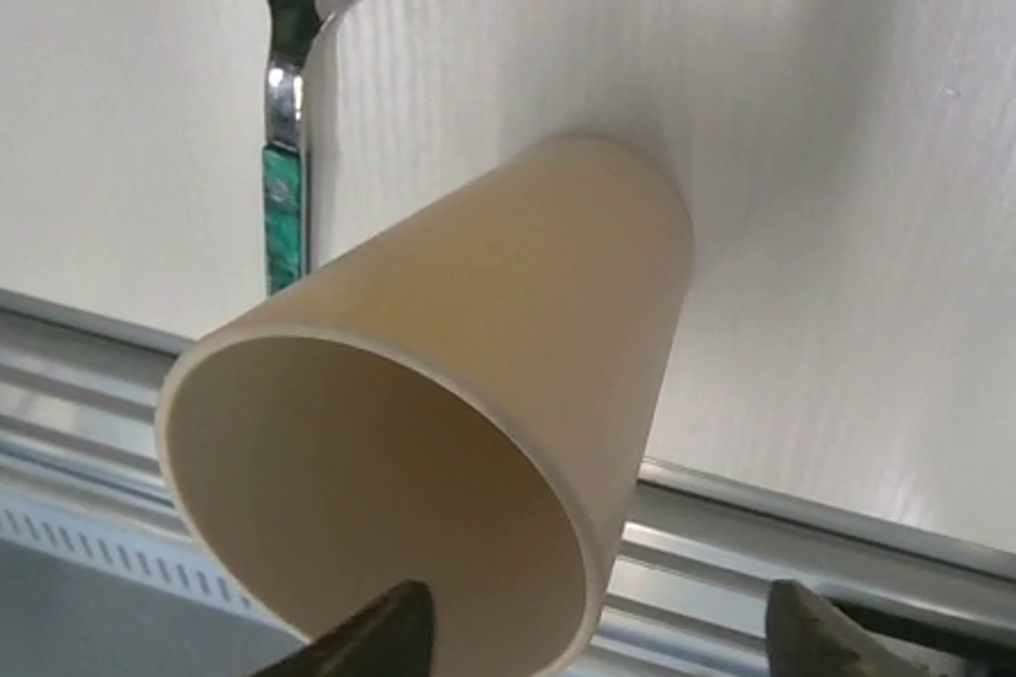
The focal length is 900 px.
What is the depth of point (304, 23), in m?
0.232
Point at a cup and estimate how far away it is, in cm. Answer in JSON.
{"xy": [429, 416], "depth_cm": 21.6}
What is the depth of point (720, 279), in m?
0.250
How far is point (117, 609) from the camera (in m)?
0.462
